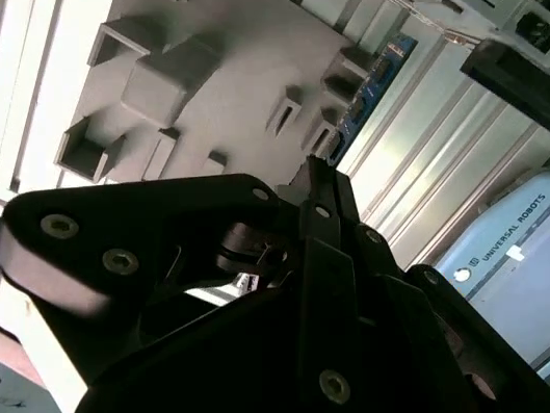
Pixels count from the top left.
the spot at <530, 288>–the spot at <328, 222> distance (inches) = 15.6
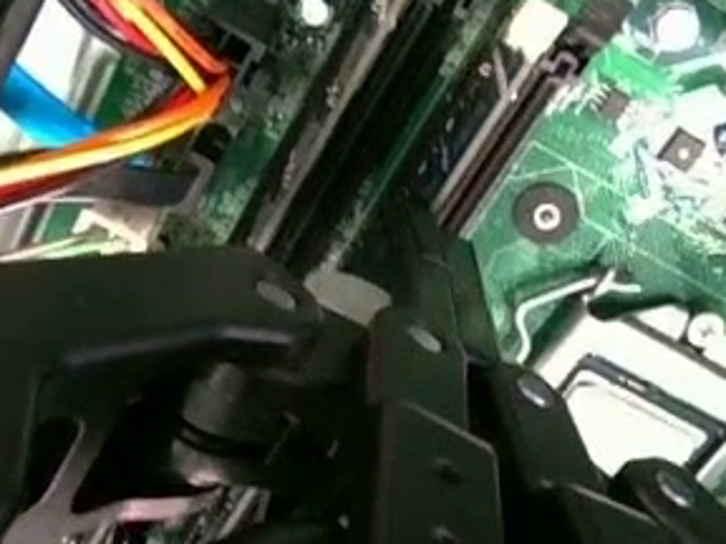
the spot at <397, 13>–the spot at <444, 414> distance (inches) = 2.8
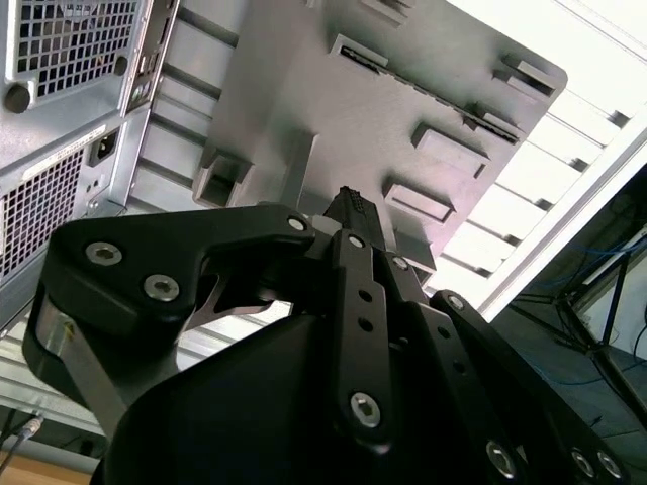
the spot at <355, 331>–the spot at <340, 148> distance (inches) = 9.4
